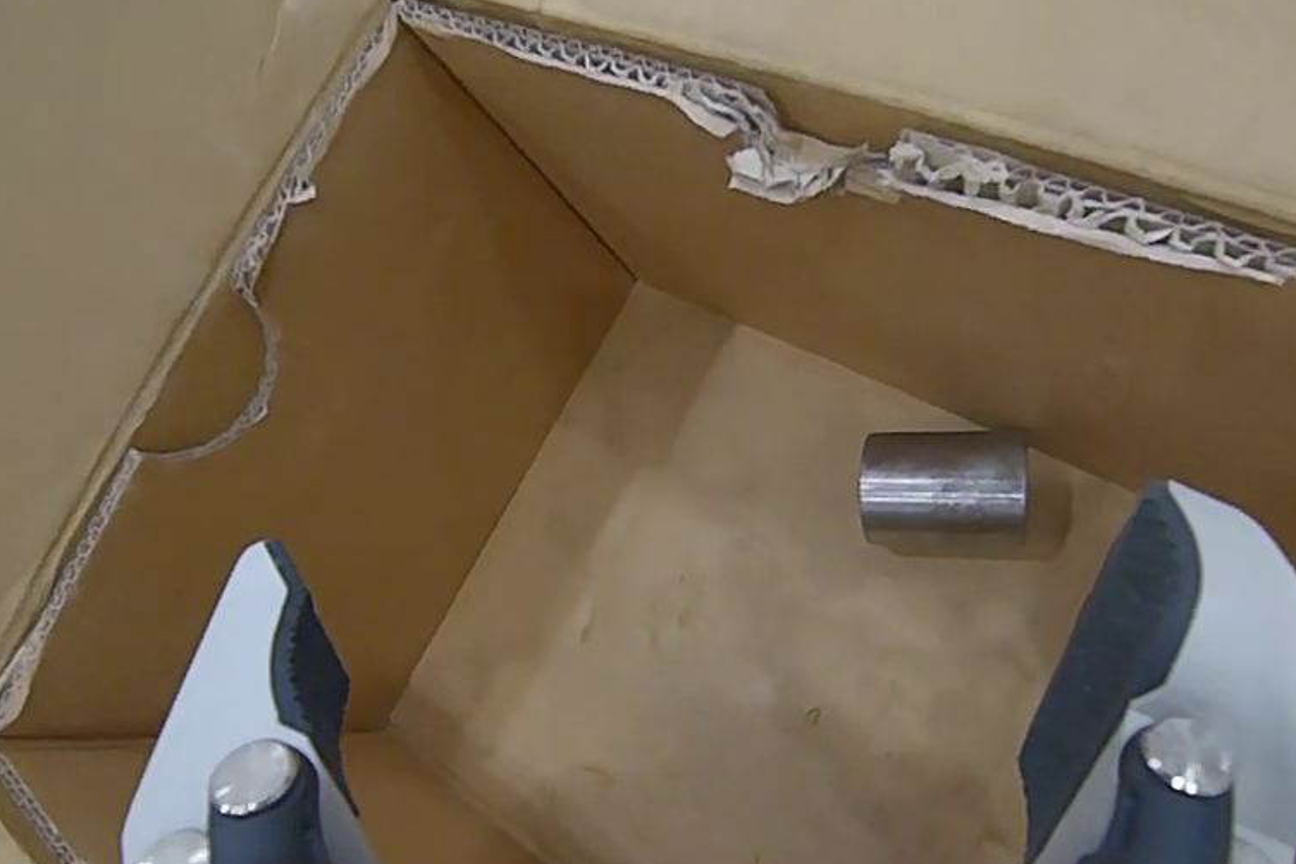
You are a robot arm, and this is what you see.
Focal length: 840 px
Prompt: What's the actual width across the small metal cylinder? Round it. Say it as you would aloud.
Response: Two inches.

